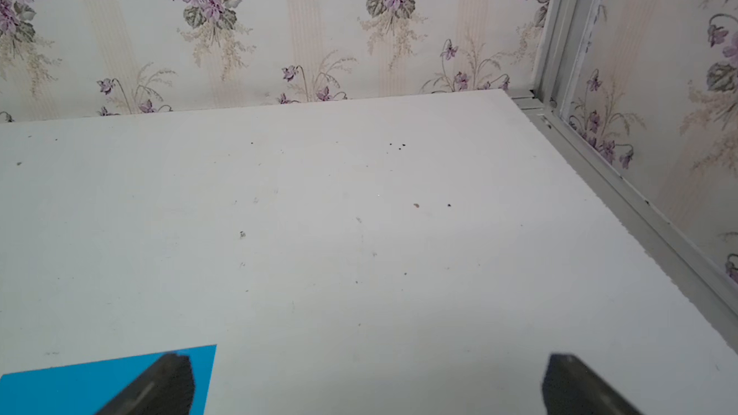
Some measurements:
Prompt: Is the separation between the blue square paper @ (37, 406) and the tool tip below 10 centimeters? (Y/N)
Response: N

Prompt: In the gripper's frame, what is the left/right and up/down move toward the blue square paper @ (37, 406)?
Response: left: 17.4 centimeters, then down: 11.1 centimeters

